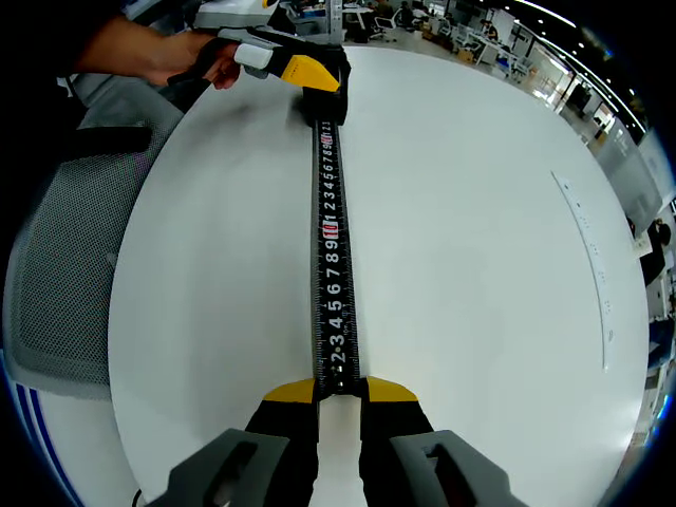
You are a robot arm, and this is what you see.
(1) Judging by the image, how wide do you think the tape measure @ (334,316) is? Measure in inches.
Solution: around 0.9 in
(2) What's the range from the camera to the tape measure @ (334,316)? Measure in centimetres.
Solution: around 11.8 cm
